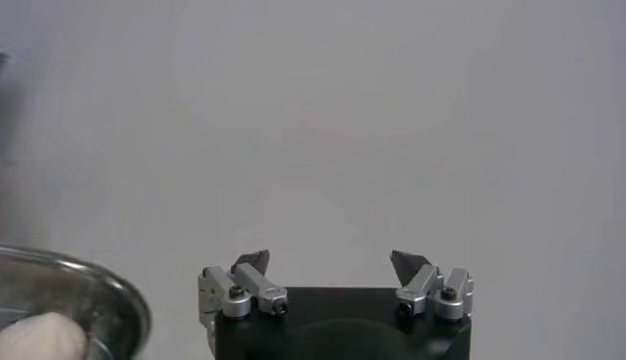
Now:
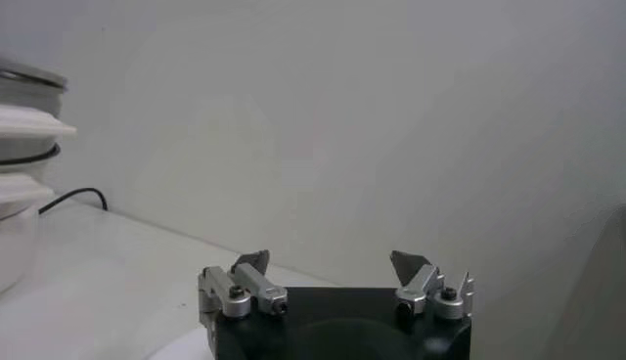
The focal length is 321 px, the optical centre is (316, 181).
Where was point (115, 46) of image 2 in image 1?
[233, 215]
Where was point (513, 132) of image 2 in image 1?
out of view
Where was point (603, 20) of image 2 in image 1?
out of view
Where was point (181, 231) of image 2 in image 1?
out of view
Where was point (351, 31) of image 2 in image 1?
[525, 235]
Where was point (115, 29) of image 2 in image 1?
[236, 198]
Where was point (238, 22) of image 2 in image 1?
[364, 206]
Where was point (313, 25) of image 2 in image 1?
[465, 221]
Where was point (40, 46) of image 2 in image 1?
[173, 207]
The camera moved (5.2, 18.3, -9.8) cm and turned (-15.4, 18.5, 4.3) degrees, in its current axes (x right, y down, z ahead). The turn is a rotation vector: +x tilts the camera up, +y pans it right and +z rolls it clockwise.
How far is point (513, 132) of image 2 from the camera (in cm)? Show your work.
In image 1: out of view, so can't triangulate
Depth ≈ 49.4 cm
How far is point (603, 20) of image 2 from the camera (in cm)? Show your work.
In image 1: out of view, so can't triangulate
Depth ≈ 45.8 cm
